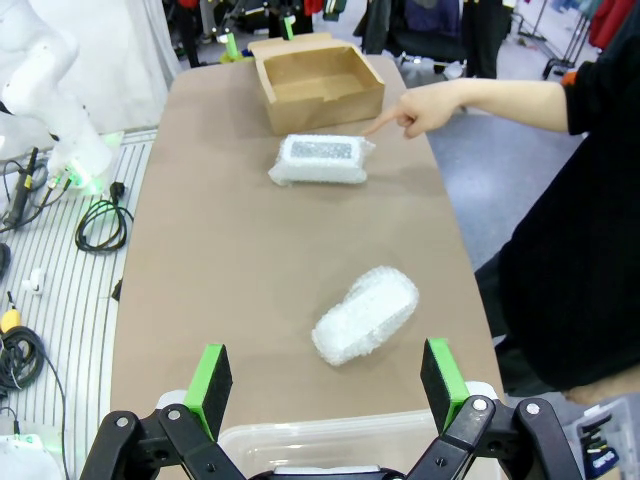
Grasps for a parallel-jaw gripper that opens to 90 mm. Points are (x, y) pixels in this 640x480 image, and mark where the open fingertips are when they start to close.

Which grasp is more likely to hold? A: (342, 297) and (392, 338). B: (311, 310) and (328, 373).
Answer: A

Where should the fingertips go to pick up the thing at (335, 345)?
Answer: [[340, 298], [390, 341]]

